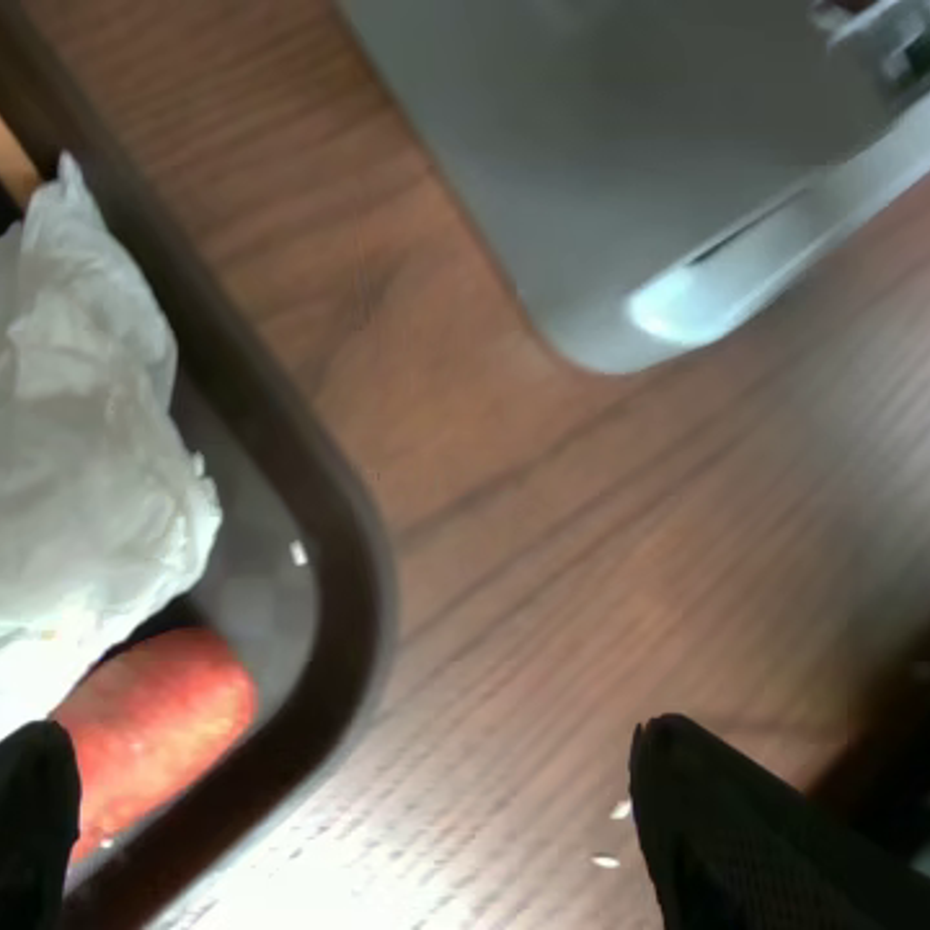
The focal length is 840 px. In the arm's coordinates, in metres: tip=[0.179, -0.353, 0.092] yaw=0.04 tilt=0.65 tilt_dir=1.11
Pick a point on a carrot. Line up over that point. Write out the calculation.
Carrot: at (153, 714)
Spot straight below the gripper: (223, 676)
Error right in the image ≈ -0.013 m
Error up in the image ≈ -0.006 m
Image right, in the arm's axes = (cos(yaw), sin(yaw)) = (cos(0.04), sin(0.04)) = (0.999, 0.040)
Image up, in the arm's axes = (-sin(yaw), cos(yaw)) = (-0.040, 0.999)
Move = error right × image right + error up × image up = -0.013 × (0.999, 0.040) + (-0.006) × (-0.040, 0.999) = (-0.013, -0.007) m
Goal = tip + move = (0.179, -0.353) + (-0.013, -0.007) = (0.166, -0.360) m
Length of the move = √((-0.013)² + (-0.007)²) = 0.015 m
Lined up before moving (within 0.02 m)? 0.015 < 0.02, so yes
